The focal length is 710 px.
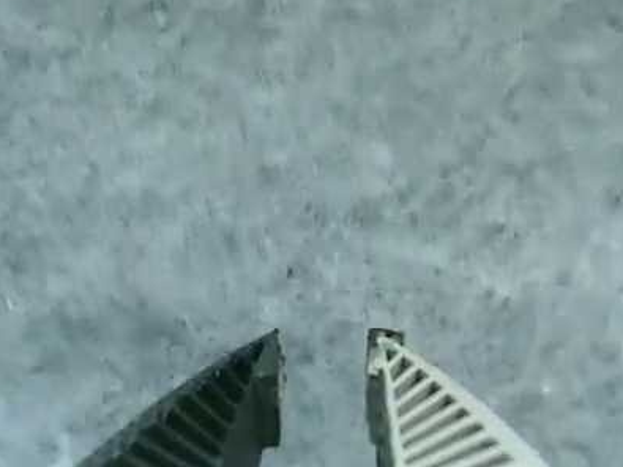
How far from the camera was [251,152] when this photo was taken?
157 millimetres

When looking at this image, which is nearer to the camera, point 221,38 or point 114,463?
point 114,463

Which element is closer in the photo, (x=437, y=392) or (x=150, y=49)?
(x=437, y=392)

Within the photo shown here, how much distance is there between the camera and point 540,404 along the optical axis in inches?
5.33

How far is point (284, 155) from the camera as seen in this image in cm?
15.6

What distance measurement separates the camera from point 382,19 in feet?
0.533

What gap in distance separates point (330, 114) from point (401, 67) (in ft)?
0.062

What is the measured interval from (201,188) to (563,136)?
0.254 ft

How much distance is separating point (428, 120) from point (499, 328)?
47 millimetres

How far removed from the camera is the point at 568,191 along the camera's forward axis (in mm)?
147

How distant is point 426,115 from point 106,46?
0.076m

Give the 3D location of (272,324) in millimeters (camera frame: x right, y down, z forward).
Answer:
(-8, 19, 145)

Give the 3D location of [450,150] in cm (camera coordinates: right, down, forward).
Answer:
(2.9, -1.8, 15.2)

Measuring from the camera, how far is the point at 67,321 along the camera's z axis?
0.492 ft

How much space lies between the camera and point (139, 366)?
145 millimetres

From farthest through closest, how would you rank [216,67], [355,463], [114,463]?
1. [216,67]
2. [355,463]
3. [114,463]

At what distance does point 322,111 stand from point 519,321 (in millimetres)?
61

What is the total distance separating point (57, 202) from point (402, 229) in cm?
7.6

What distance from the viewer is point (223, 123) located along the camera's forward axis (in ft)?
0.522

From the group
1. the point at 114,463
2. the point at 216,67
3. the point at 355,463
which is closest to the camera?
the point at 114,463

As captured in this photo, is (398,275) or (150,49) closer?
(398,275)

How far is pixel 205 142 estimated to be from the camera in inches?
6.23

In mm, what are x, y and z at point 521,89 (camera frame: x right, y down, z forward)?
(45, -31, 154)
